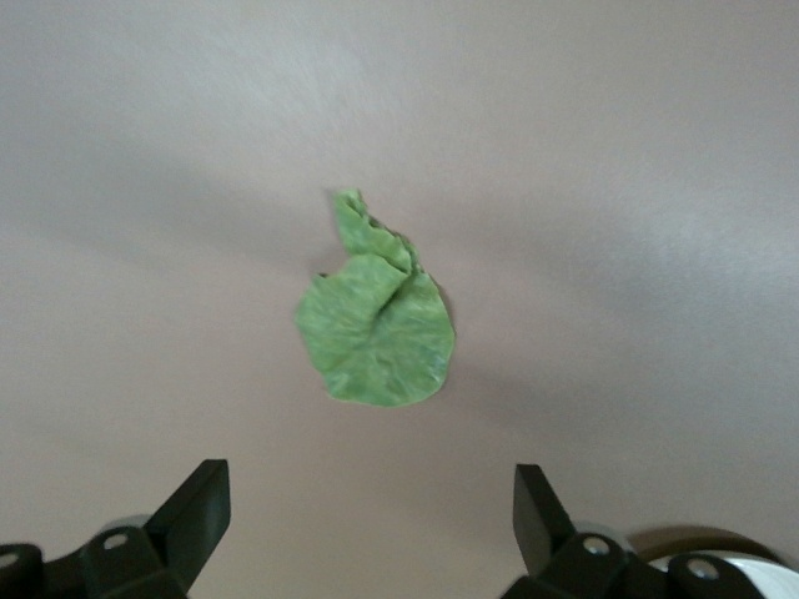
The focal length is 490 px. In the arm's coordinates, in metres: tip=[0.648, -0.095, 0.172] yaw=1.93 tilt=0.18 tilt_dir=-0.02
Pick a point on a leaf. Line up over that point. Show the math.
Leaf: pixel (373, 318)
Where the gripper would land: (404, 334)
Gap right in the image ≈ -0.020 m
Gap up in the image ≈ 0.013 m
Image right, in the arm's axes = (cos(yaw), sin(yaw)) = (cos(1.93), sin(1.93)) = (-0.352, 0.936)
Image up, in the arm's axes = (-sin(yaw), cos(yaw)) = (-0.936, -0.352)
Move = gap right * image right + gap up * image up = -0.020 * (-0.352, 0.936) + 0.013 * (-0.936, -0.352) = (-0.005, -0.023) m
New position = tip + move = (0.648, -0.095) + (-0.005, -0.023) = (0.643, -0.118) m
Length of the move = sqrt((-0.005)^2 + (-0.023)^2) = 0.024 m
Already lined up (within 0.02 m)? 0.024 >= 0.02, so no
